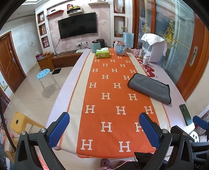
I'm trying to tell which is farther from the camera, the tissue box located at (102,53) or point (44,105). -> Farther: point (44,105)
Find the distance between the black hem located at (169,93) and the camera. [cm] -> 44.2 centimetres or so.
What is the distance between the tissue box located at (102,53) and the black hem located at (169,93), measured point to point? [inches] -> Around 27.2 inches, point to point.
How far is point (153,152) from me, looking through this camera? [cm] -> Somewhere near 21.0 centimetres.
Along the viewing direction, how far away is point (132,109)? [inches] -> Estimated at 15.0 inches.
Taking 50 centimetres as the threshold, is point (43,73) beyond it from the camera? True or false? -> true
